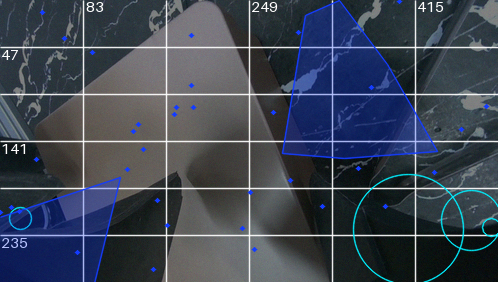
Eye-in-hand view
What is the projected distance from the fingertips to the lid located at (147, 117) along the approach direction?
around 3.7cm
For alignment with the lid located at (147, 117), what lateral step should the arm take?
left by 6.3cm
